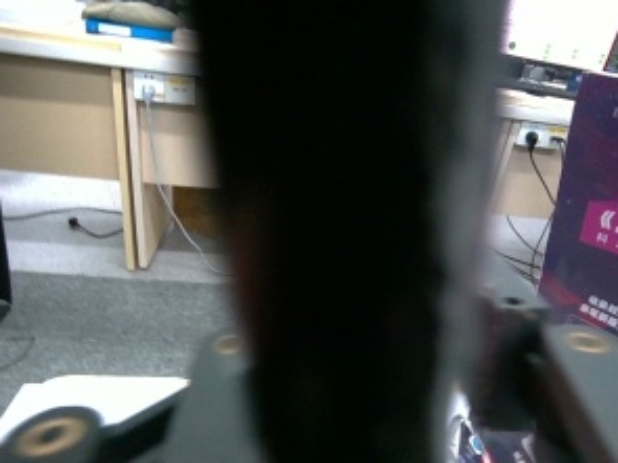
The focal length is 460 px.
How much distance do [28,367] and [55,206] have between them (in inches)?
36.85

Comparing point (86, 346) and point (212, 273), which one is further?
point (212, 273)

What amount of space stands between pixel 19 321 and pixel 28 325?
3.4 cm

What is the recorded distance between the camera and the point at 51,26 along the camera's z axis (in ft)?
4.303

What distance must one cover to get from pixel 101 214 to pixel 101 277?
0.468 meters

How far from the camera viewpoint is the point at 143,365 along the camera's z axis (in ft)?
4.008

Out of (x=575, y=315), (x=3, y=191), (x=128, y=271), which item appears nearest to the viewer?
(x=575, y=315)

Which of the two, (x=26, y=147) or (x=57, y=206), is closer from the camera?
(x=26, y=147)

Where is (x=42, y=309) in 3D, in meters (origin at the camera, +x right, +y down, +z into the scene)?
(-0.773, 0.227, 1.385)

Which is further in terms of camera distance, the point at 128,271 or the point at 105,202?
the point at 105,202

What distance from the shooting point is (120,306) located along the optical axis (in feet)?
4.673

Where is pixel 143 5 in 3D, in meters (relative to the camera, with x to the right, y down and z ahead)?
(-0.497, -0.685, 1.422)

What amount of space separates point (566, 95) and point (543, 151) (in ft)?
0.946

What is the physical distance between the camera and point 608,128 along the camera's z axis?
190mm

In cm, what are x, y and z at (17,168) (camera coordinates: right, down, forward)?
(-87.5, -18.9, 144.3)

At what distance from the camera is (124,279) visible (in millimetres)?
1555

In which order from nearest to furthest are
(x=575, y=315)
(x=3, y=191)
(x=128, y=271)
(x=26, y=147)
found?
(x=575, y=315) → (x=26, y=147) → (x=128, y=271) → (x=3, y=191)

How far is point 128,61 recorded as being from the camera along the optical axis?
129.0 centimetres

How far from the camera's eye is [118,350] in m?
1.265

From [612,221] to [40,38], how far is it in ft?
4.736

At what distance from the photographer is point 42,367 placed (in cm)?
119.1

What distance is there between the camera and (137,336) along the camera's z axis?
132.0cm

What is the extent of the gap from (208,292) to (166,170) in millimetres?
415
